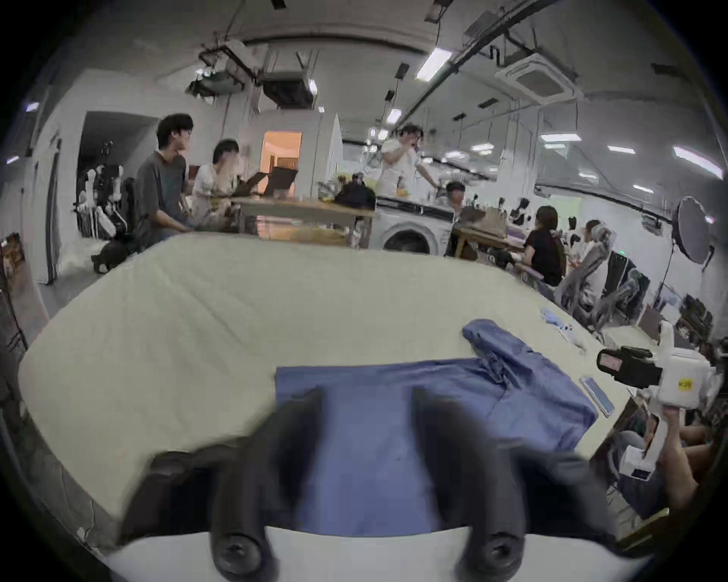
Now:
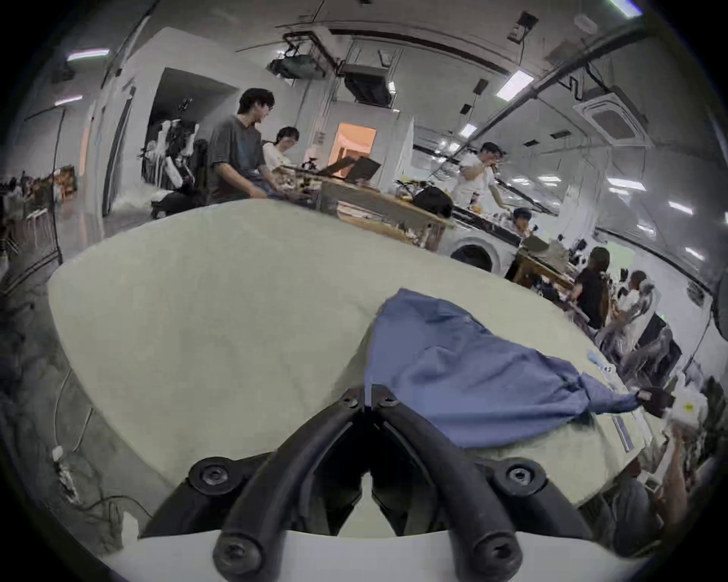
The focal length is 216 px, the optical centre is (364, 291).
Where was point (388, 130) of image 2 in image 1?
[314, 130]
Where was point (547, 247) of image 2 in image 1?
[484, 215]
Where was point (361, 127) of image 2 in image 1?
[286, 132]
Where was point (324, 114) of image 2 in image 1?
[248, 127]
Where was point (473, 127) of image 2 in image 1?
[399, 112]
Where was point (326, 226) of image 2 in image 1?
[245, 251]
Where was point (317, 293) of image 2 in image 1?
[219, 337]
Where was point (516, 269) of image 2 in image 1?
[456, 243]
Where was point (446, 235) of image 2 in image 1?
[375, 227]
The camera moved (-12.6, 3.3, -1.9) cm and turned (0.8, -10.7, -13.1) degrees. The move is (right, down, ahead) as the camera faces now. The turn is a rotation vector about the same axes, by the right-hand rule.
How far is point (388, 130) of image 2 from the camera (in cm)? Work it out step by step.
In image 1: (314, 130)
Lens distortion: too large to triangulate
Depth by eye ≈ 492.5 cm
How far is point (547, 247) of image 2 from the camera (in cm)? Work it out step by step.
In image 1: (484, 215)
Lens distortion: too large to triangulate
Depth by eye ≈ 139.8 cm
